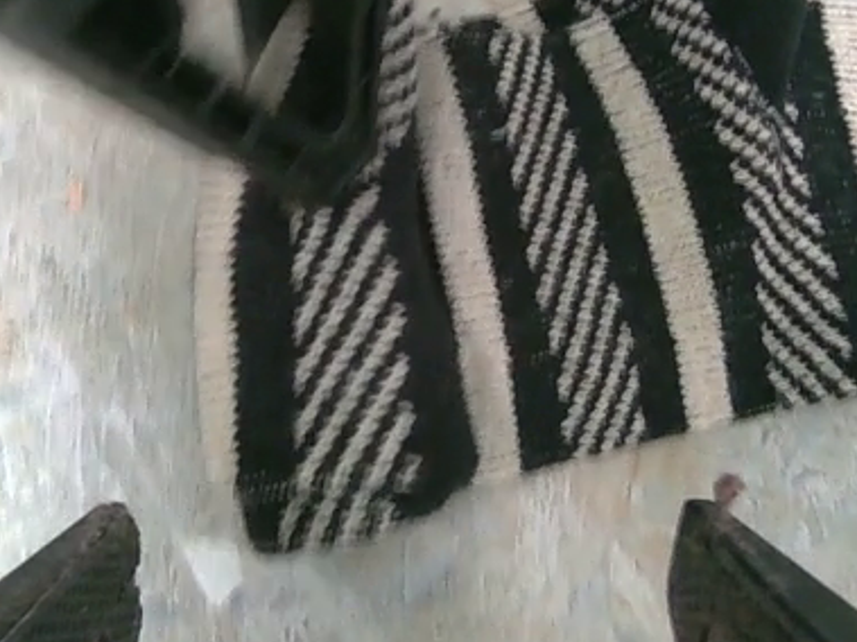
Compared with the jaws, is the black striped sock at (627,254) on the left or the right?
right
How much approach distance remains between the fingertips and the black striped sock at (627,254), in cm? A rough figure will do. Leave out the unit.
8
